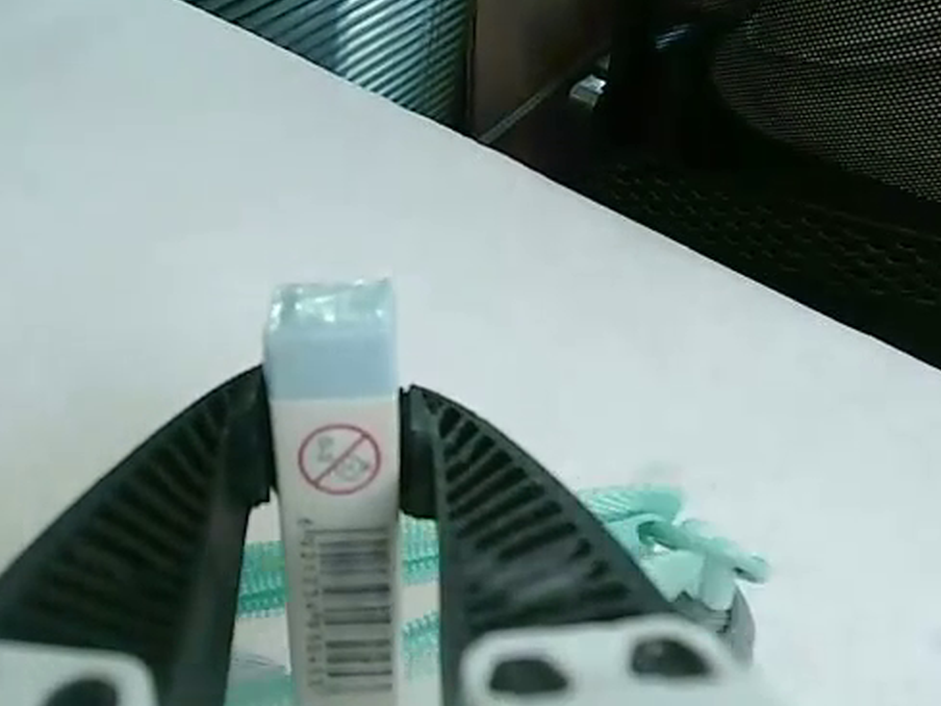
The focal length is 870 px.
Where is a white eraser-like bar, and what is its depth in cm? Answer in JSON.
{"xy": [330, 341], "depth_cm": 12.4}
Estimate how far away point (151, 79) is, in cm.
61.1
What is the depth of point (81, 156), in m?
0.548
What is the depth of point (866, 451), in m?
0.423
